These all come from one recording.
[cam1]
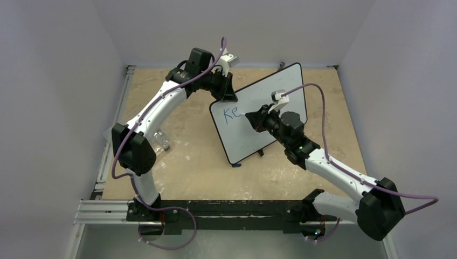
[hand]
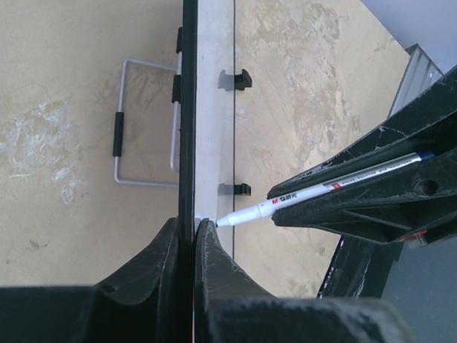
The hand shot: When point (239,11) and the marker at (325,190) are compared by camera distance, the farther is point (239,11).
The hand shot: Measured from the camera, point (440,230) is 7.5 inches away.
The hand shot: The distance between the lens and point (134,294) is 2.6 inches.
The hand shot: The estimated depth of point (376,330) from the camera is 1.3 inches.
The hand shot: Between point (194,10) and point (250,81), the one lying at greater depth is point (250,81).
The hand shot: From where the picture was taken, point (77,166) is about 13.5 inches away.
